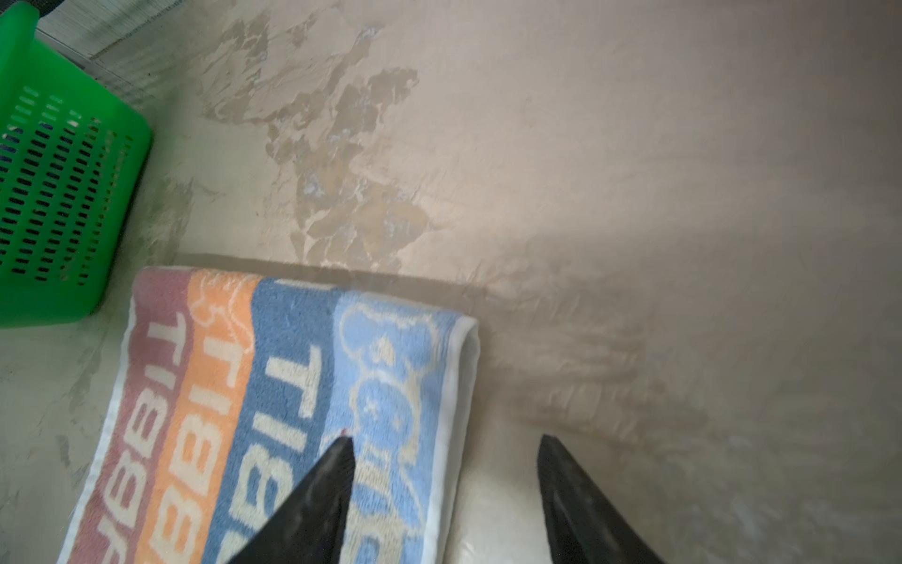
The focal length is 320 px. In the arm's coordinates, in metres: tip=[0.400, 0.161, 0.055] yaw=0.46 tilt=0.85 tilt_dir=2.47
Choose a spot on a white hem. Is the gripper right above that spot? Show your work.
White hem: at (456, 415)
Spot straight below the gripper: (484, 437)
Gap right in the image ~ -0.007 m
Gap up in the image ~ 0.008 m
Image right, in the arm's axes = (cos(yaw), sin(yaw)) = (cos(0.46), sin(0.46)) = (0.896, 0.444)
Image up, in the arm's axes = (-sin(yaw), cos(yaw)) = (-0.444, 0.896)
Move = gap right * image right + gap up * image up = -0.007 * (0.896, 0.444) + 0.008 * (-0.444, 0.896) = (-0.010, 0.004) m
Goal = tip + move = (0.400, 0.161) + (-0.010, 0.004) = (0.390, 0.165) m
Distance to move = sqrt((-0.010)**2 + 0.004**2) = 0.011 m
Lined up (within 0.02 m)? 0.011 < 0.02, so yes
